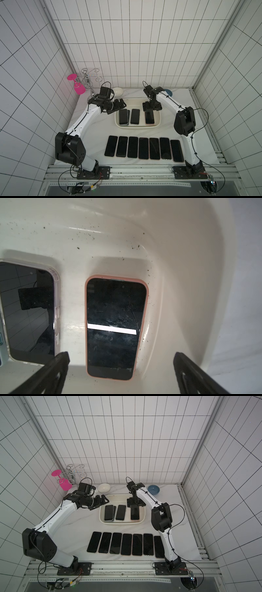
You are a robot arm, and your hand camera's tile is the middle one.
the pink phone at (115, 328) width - 3 inches
